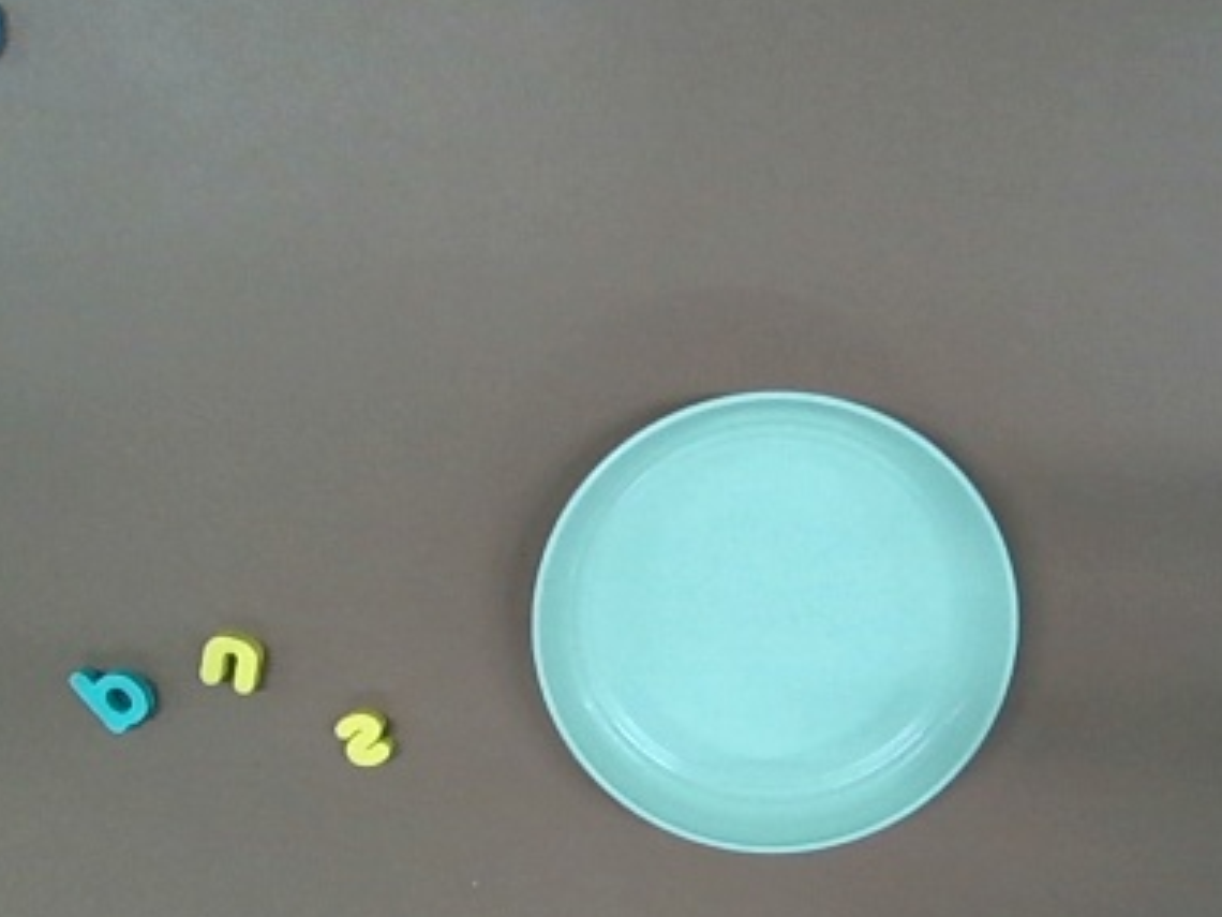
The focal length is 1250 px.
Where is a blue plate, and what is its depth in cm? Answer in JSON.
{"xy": [773, 590], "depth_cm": 52.5}
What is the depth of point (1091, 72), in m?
0.46
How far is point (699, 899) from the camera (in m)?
0.57
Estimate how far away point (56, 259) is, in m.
0.48
